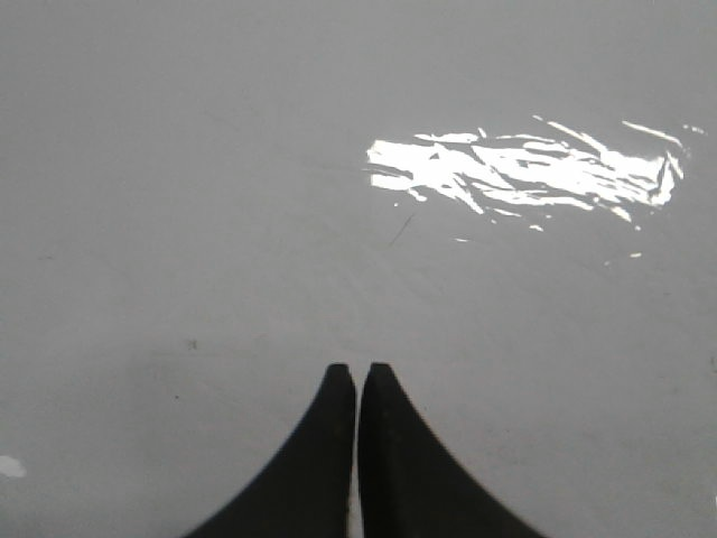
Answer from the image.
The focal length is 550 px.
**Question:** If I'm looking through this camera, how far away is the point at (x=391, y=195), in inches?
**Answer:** 8.7 inches from the camera.

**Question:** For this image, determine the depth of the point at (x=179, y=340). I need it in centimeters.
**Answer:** Approximately 20.1 centimeters.

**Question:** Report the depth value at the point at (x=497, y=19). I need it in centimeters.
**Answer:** It's roughly 25.1 centimeters from the lens.

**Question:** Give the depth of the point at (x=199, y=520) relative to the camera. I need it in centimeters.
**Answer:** 18.4 centimeters or so.

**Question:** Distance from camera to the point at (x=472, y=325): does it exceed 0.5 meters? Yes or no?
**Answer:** No

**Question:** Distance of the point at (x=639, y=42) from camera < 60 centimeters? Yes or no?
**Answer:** Yes

